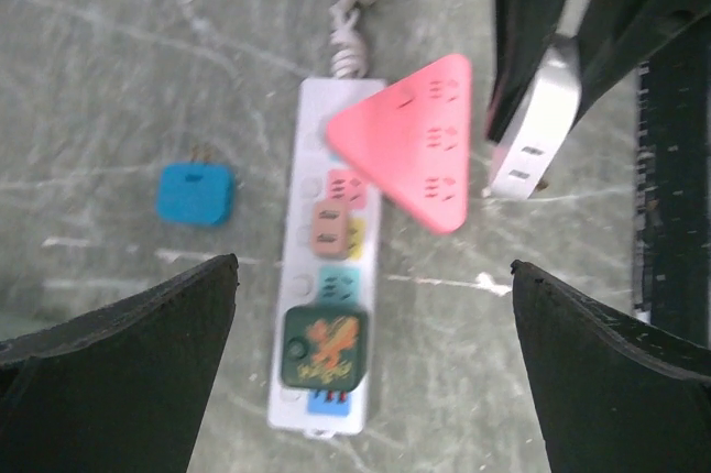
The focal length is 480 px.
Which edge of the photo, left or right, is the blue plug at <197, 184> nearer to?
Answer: left
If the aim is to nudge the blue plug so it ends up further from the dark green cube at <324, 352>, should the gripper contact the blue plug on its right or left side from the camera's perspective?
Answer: right
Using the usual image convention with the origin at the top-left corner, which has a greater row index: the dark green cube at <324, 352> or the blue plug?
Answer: the dark green cube
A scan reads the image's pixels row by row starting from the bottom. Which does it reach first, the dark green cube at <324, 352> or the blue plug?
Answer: the dark green cube
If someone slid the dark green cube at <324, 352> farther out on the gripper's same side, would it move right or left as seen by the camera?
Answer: left
